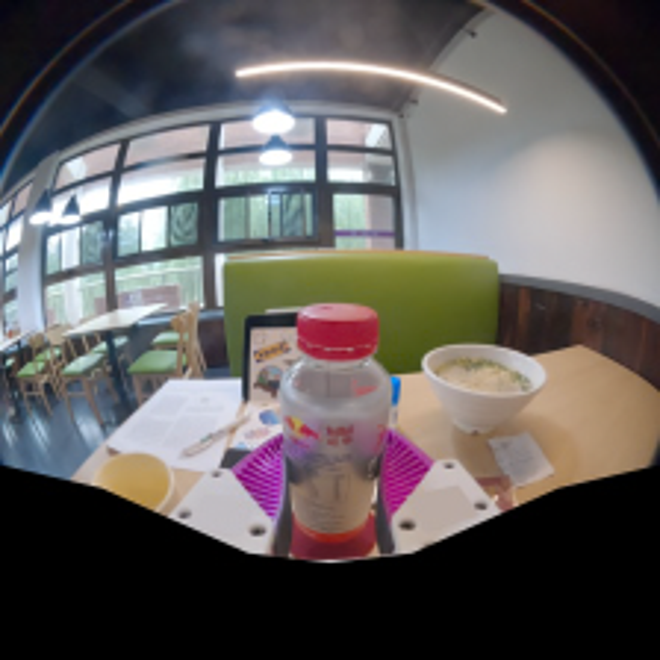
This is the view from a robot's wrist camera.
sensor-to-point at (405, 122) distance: 204.3 centimeters
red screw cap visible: True
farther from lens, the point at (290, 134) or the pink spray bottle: No pink spray bottle visible
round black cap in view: False
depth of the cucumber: Cucumber not visible
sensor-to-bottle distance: 9.0 centimeters
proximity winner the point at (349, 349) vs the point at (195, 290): The point at (349, 349)
